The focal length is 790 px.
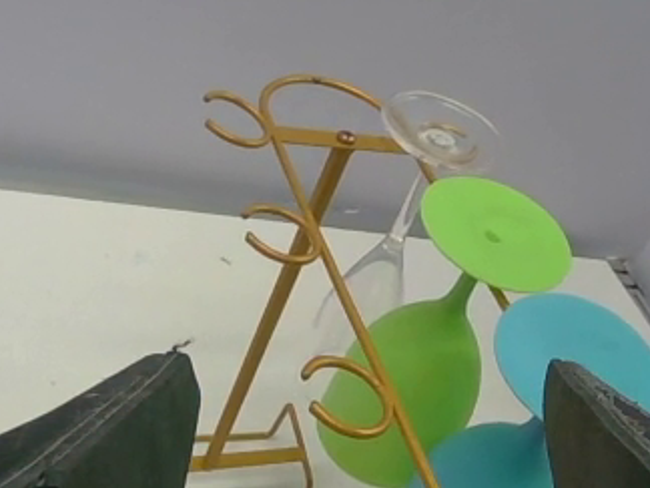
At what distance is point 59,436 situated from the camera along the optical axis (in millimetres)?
102

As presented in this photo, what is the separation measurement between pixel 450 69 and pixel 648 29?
23.0 centimetres

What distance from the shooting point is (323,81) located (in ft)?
1.39

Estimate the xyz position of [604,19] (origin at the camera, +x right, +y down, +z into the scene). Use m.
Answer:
(0.298, -0.239, 0.823)

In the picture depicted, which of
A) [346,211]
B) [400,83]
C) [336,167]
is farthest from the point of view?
[346,211]

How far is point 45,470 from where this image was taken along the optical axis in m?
0.09

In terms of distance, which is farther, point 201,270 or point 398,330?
point 201,270

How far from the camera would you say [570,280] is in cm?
100.9

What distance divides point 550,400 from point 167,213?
71.6 centimetres

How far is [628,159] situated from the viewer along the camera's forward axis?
98.5cm

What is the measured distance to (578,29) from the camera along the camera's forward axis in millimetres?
824

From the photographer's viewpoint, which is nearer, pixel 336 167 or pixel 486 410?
pixel 336 167

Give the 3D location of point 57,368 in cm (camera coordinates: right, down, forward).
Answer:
(-21.0, 9.9, 63.4)

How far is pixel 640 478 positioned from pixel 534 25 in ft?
2.59

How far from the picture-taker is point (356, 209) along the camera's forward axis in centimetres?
93.9

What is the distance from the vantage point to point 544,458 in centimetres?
34.6

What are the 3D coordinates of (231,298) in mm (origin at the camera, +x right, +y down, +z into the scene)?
(-88, 52, 762)

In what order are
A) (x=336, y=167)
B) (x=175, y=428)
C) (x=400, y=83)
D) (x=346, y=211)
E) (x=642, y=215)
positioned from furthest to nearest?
(x=642, y=215) > (x=346, y=211) > (x=400, y=83) > (x=336, y=167) > (x=175, y=428)

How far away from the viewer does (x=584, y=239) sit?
3.547ft

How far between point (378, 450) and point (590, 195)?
704 mm

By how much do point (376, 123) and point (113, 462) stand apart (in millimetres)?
769

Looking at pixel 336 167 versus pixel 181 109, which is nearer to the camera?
pixel 336 167

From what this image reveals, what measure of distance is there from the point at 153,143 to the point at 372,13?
9.98 inches
